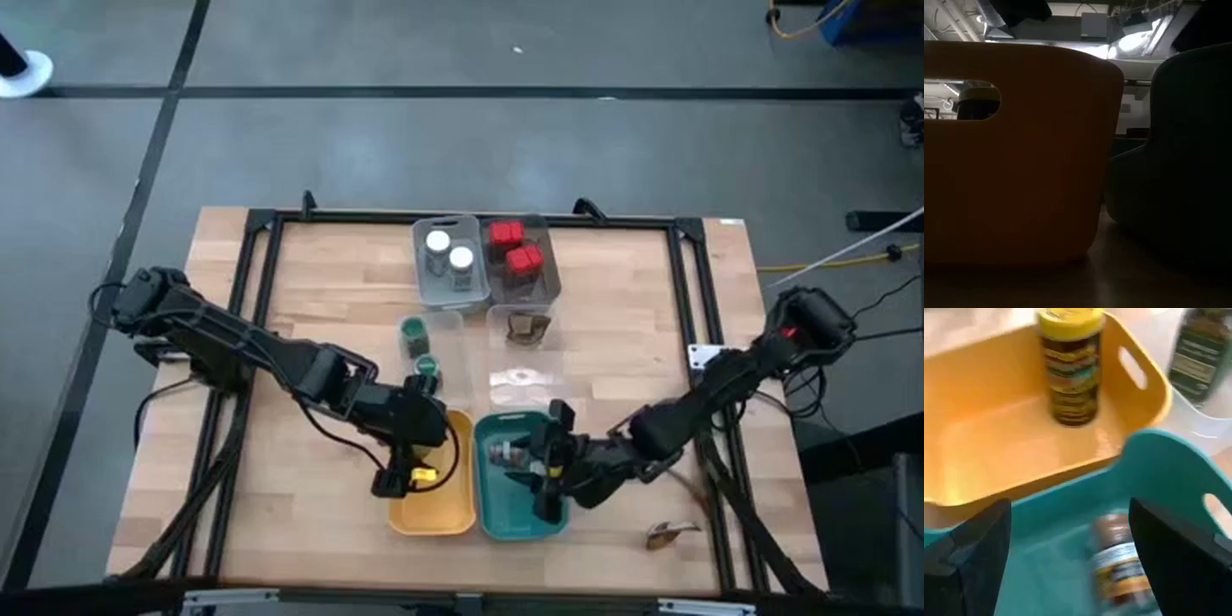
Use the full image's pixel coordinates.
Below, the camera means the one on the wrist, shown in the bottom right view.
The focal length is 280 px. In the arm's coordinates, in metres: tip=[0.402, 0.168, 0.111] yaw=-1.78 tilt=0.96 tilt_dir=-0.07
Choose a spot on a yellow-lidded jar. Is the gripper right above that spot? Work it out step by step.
Yellow-lidded jar: pixel (1070, 361)
Going straight down, the gripper lands at: (1088, 574)
Error right in the image: about 0.003 m
Error up in the image: about 0.142 m
Image right, in the arm's axes = (cos(yaw), sin(yaw)) = (cos(-1.78), sin(-1.78)) = (-0.208, -0.978)
Image up, in the arm's axes = (-sin(yaw), cos(yaw)) = (0.978, -0.208)
Move = error right * image right + error up * image up = 0.003 * (-0.208, -0.978) + 0.142 * (0.978, -0.208) = (0.138, -0.032) m
New position = tip + move = (0.402, 0.168) + (0.138, -0.032) = (0.540, 0.136) m
Distance to move = sqrt(0.138^2 + (-0.032)^2) = 0.142 m
Lined up (within 0.02 m)? 0.142 >= 0.02, so no
